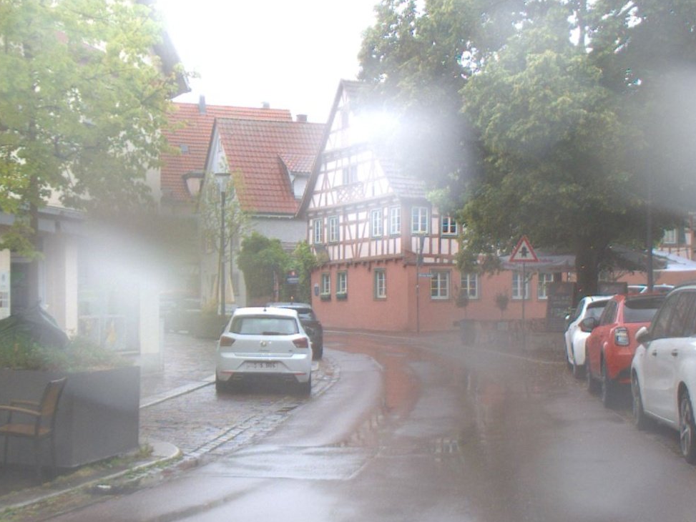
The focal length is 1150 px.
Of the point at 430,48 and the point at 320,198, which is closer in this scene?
the point at 430,48

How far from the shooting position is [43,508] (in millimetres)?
8952

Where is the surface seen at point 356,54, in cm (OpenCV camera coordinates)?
(20, -511, 3020)

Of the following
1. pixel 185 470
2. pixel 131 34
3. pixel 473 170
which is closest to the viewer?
pixel 185 470

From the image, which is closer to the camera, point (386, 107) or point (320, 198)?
point (386, 107)

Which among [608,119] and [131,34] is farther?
[608,119]

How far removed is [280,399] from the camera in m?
18.4

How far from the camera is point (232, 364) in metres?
19.9

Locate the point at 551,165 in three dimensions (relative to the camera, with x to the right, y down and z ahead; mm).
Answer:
(4369, -1952, 25253)

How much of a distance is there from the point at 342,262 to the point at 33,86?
140 ft

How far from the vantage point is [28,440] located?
34.4ft

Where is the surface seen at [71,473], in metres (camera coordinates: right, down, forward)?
(-2.49, 1.82, 10.28)

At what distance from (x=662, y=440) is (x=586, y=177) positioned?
49.1 ft

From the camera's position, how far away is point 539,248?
34275 millimetres

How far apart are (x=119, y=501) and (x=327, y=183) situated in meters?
46.0

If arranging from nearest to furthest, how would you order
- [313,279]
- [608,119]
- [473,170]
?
[608,119] < [473,170] < [313,279]

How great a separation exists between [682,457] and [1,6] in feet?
25.0

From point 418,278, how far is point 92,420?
3883 cm

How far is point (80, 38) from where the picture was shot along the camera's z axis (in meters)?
10.7

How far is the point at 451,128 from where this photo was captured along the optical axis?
32596 millimetres

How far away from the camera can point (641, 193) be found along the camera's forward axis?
2827 cm

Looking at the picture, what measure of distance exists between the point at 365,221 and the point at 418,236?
3560 millimetres

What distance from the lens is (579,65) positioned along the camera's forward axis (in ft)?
81.2
